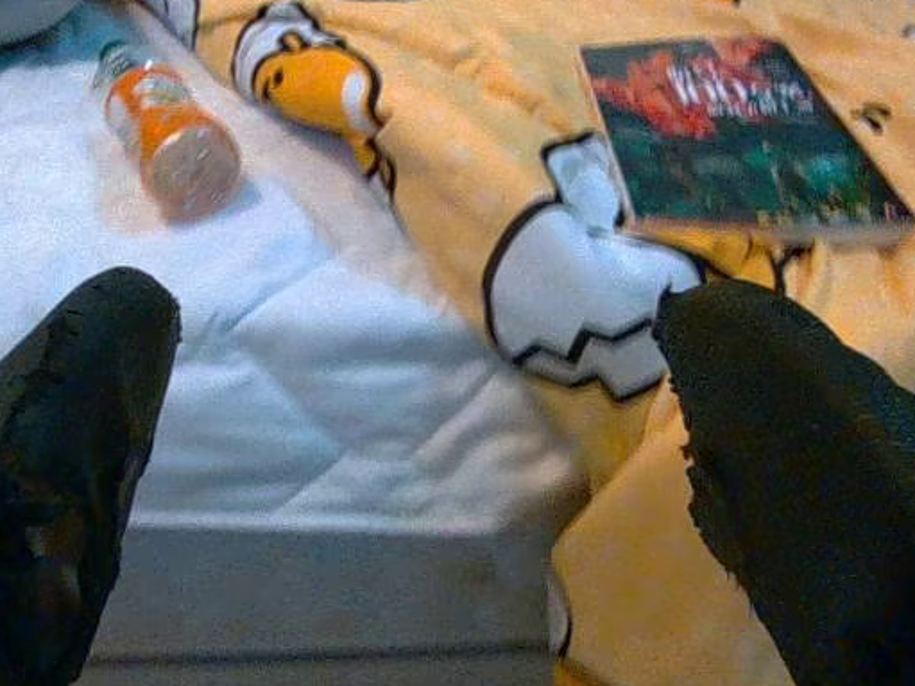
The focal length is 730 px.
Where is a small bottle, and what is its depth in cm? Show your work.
Location: (187, 156)
Edges: (130, 151), (194, 102)
Size in pixels = sqrt((194 - 130)^2 + (151 - 102)^2) = 81 px
Physical size ≈ 4.4 cm
Distance from the camera = focal length * physical size / size in pixels = 730 * 4.4 / 81 = 39.7 cm
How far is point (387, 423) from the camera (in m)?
0.367
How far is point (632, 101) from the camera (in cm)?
43.5
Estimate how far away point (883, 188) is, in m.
0.353
